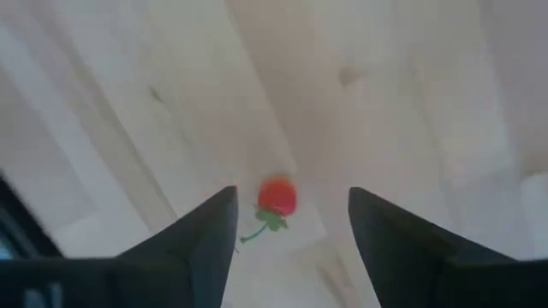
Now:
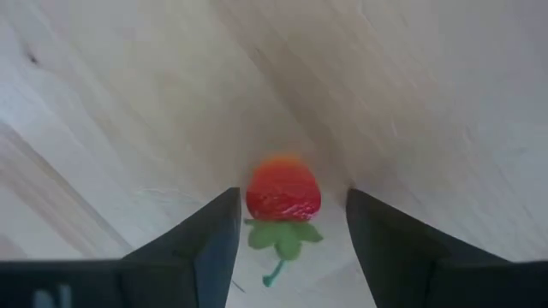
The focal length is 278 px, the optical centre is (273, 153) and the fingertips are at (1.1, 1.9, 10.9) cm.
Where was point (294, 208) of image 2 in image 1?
[281, 207]
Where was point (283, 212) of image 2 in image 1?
[275, 207]
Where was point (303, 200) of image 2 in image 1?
[286, 204]
